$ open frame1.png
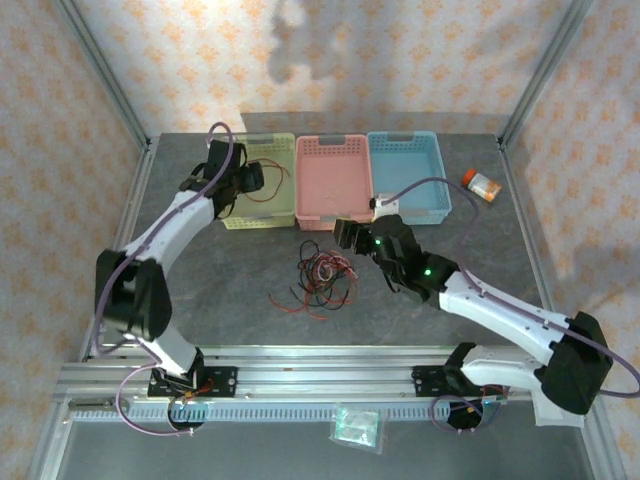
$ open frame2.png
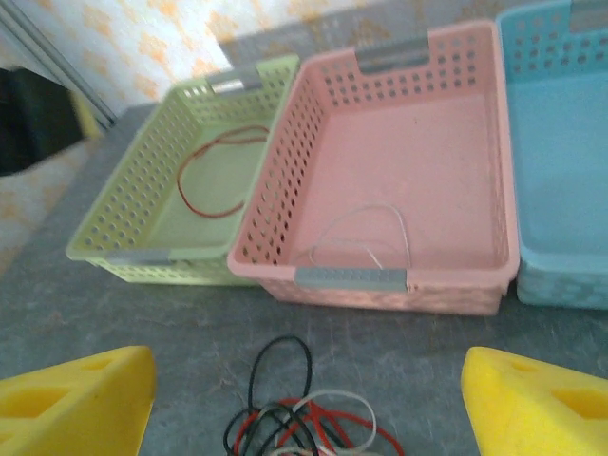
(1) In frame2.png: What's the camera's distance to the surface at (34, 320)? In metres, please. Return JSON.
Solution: {"result_m": 0.466}
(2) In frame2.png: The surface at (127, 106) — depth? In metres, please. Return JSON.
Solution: {"result_m": 0.752}
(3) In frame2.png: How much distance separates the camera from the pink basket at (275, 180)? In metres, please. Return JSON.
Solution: {"result_m": 0.370}
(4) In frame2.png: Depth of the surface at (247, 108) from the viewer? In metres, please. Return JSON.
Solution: {"result_m": 0.534}
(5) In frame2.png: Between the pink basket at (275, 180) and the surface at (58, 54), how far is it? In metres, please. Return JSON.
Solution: {"result_m": 0.587}
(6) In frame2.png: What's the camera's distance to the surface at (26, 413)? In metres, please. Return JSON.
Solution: {"result_m": 0.071}
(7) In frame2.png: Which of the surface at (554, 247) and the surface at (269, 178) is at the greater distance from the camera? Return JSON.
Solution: {"result": "surface at (269, 178)"}
